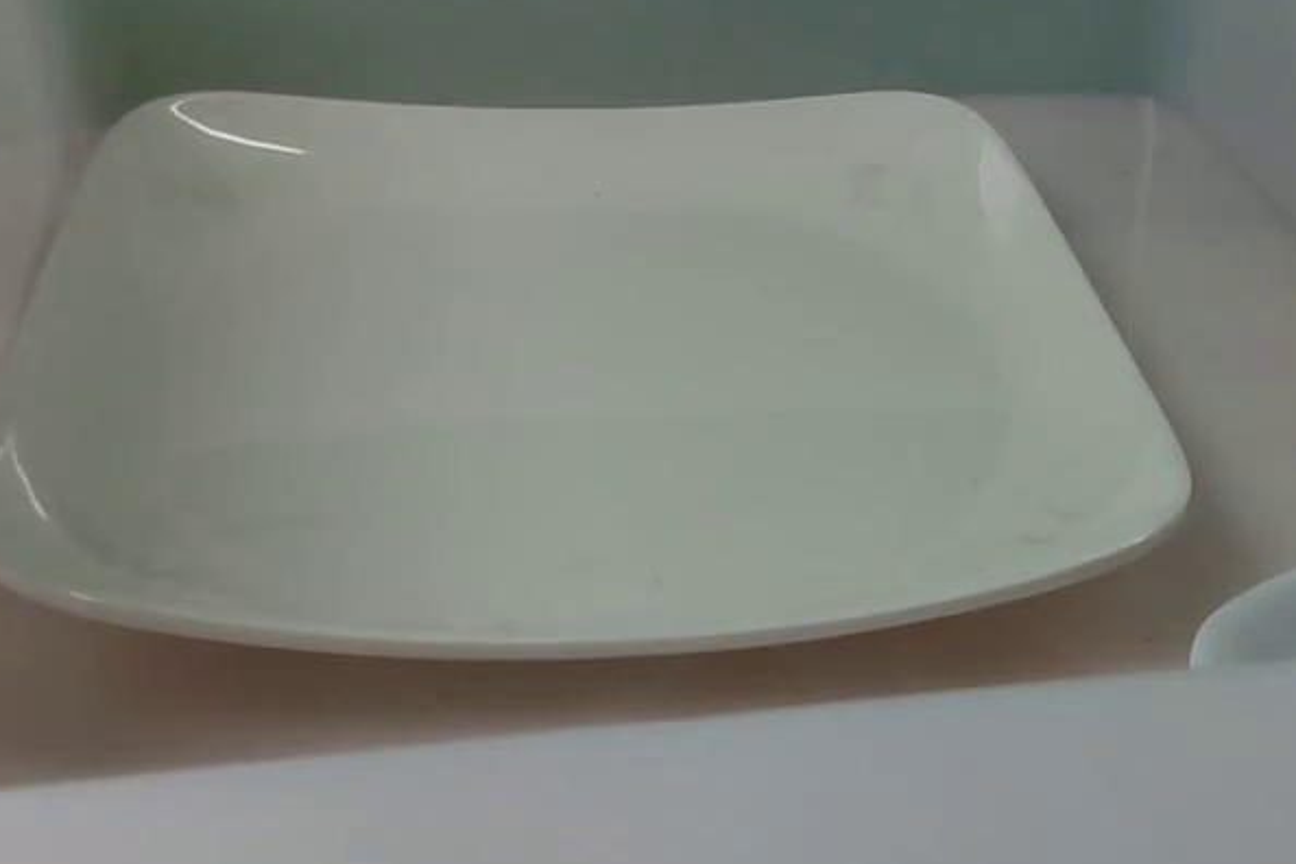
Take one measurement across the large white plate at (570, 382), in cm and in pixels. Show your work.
Real size ≈ 26.0 cm
Edge pixels: (7, 375), (1137, 375)
Size in pixels = 1137 - 7 = 1130 px
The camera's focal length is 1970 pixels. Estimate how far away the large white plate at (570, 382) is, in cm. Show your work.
Depth = focal length * real size / size in pixels = 1970 * 26.0 / 1130 = 45.3 cm
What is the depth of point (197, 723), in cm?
35.1
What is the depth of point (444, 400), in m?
0.447
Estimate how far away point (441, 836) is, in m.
0.139
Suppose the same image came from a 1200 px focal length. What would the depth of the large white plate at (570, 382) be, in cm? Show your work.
Depth = focal length * real size / size in pixels = 1200 * 26.0 / 1130 = 27.6 cm
